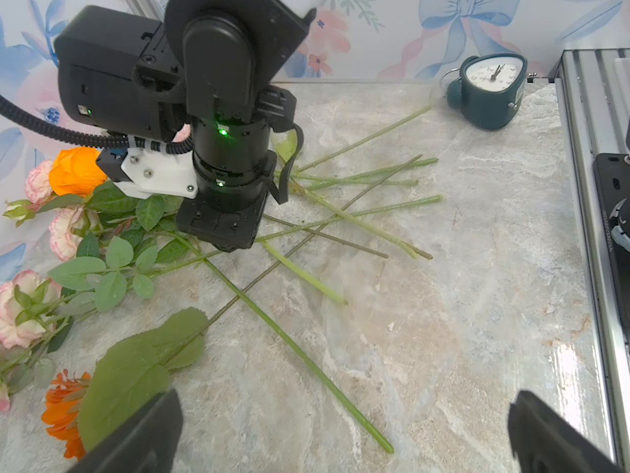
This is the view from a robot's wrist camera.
(1) For someone behind the camera facing the same way, is the teal clock on their left-hand side?
Solution: no
(2) To centre the teal clock in a zoomed-in view, which direction should the image itself be dragged, right or left?
Solution: left
